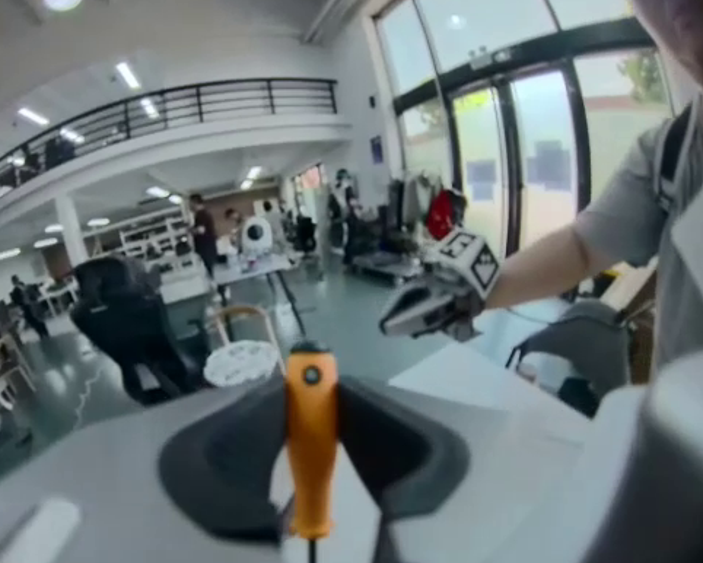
Q: Does pixel (464, 350) lie beyond 0.9 ft of the camera? Return a boolean.
A: True
Q: Where in the image do you see the screwdriver, and how far from the camera (in feet)?
A: (308, 458), 0.3 ft
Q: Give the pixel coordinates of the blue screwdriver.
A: Not in frame
